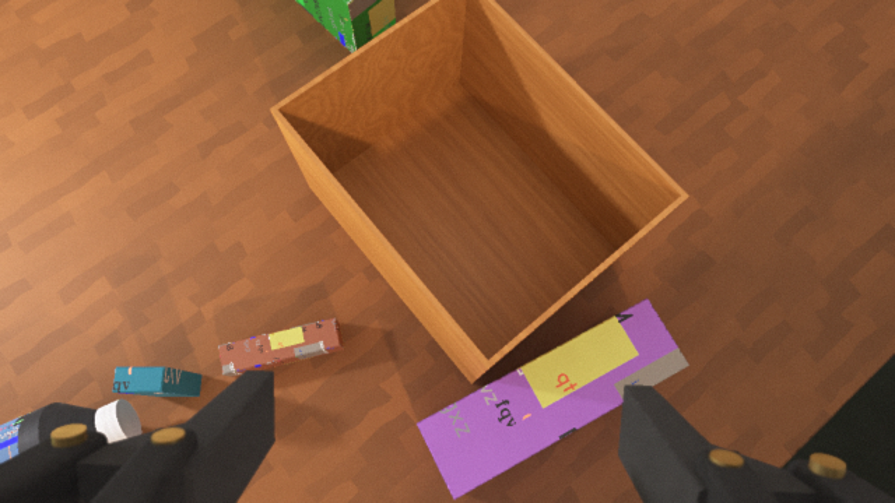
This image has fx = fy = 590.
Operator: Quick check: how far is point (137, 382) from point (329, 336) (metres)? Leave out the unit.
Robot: 0.121
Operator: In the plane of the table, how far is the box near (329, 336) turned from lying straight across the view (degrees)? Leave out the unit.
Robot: 14
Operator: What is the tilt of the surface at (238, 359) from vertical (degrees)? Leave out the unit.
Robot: 90
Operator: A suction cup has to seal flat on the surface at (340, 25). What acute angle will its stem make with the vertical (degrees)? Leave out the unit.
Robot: 90
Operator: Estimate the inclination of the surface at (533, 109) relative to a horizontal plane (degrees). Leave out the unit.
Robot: 90
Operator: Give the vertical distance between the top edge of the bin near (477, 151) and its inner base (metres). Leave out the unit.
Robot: 0.119
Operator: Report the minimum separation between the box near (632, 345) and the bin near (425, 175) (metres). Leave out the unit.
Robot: 0.006
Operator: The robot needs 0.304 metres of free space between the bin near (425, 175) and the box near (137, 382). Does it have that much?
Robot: Nope
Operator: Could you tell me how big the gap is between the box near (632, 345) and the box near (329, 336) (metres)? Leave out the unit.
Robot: 0.075
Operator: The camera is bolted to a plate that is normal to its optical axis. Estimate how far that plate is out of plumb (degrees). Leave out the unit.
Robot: 74
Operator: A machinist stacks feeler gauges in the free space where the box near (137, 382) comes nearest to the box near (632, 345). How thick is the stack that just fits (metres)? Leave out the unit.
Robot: 0.157
